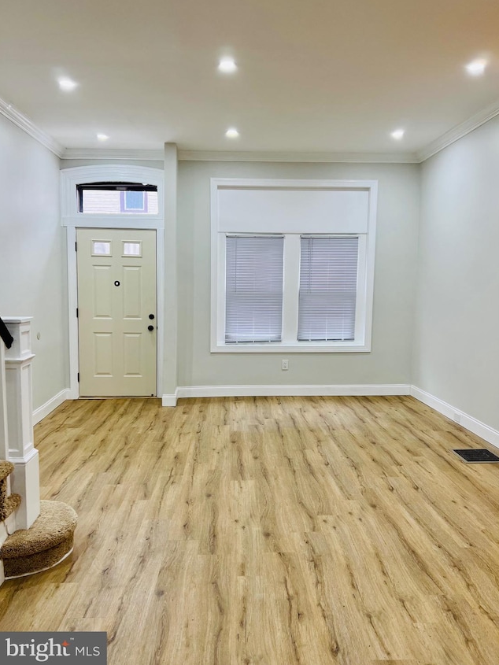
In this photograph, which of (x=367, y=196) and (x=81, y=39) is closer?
(x=81, y=39)

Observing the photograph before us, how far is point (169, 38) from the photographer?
252 centimetres

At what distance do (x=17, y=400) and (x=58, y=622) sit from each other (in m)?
0.97

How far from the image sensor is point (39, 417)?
4169 mm

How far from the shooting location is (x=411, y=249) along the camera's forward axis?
505 centimetres

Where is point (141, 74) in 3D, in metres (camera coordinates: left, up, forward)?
(0.77, 1.84, 2.96)

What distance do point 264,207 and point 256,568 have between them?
155 inches

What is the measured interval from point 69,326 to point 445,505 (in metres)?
4.16

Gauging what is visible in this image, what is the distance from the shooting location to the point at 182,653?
154 cm

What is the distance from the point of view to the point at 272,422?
418 centimetres

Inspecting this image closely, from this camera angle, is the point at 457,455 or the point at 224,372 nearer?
the point at 457,455

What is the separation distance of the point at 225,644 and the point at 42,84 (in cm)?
374

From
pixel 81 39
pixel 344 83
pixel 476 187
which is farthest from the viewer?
pixel 476 187

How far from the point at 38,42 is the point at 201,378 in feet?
11.4

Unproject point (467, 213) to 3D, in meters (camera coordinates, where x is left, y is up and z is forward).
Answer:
(-2.08, 1.14, 3.98)

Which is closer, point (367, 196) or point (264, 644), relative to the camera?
point (264, 644)

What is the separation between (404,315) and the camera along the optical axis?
511 centimetres

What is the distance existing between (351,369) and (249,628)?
378 cm

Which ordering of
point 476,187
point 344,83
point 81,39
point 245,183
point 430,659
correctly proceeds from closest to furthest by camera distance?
point 430,659, point 81,39, point 344,83, point 476,187, point 245,183

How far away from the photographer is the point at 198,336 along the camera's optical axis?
4973mm

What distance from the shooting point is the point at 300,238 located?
5.00m

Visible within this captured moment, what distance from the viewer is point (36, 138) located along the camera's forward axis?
159 inches

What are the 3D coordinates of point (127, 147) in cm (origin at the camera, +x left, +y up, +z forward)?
(135, 205, 460)
